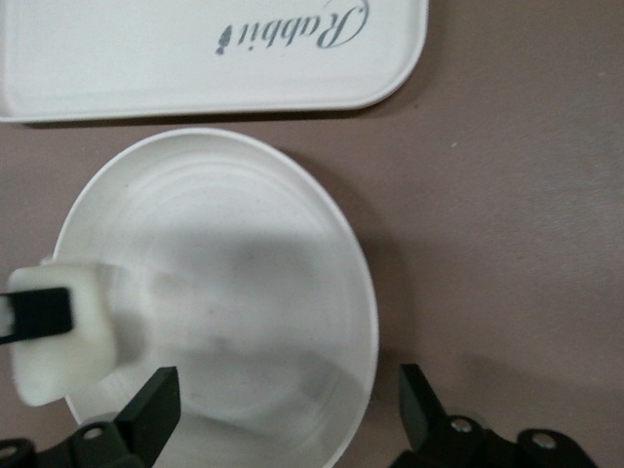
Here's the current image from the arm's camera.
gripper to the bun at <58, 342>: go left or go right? Left
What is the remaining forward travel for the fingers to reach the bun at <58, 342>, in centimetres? 3.5 centimetres
